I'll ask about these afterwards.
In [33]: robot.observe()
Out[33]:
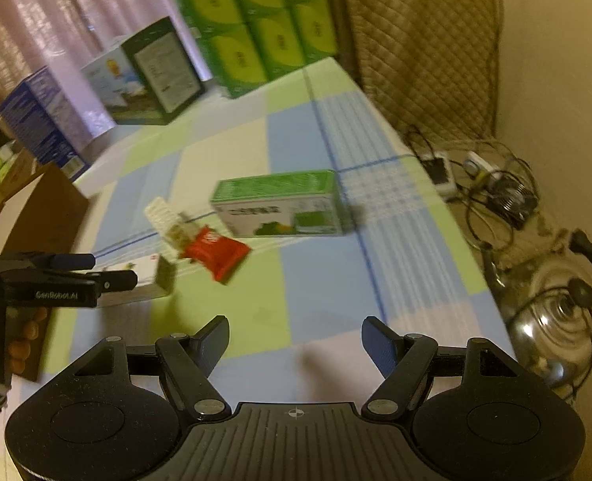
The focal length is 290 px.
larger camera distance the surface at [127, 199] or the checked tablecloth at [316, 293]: The surface at [127, 199].
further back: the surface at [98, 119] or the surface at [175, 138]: The surface at [98, 119].
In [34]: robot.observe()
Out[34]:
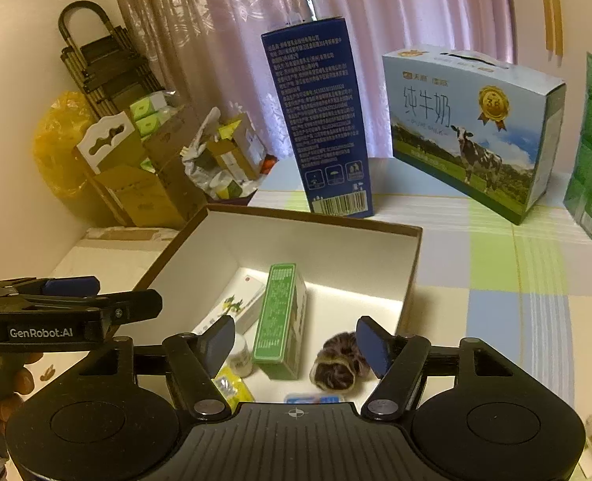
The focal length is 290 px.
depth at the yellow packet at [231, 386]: 28.6 cm.
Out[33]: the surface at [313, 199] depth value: 24.0 cm.
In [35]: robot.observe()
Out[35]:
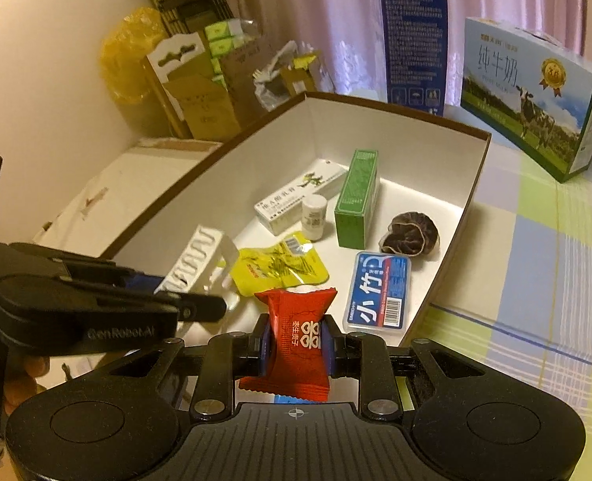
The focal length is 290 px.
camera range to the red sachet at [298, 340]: 12.6 cm.
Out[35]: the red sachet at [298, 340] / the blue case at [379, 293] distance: 14.6 cm.
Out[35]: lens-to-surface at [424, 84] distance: 35.8 cm.
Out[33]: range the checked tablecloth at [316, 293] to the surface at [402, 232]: 9.7 cm.
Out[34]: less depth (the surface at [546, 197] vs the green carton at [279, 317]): The green carton at [279, 317].
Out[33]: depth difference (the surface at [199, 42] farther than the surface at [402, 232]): 14.9 cm.
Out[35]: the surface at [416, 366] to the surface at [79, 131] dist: 157.9 cm.
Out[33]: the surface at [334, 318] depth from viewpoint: 23.2 cm.
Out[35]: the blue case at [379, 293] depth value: 25.2 cm.
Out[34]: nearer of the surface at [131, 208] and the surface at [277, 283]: The surface at [277, 283].
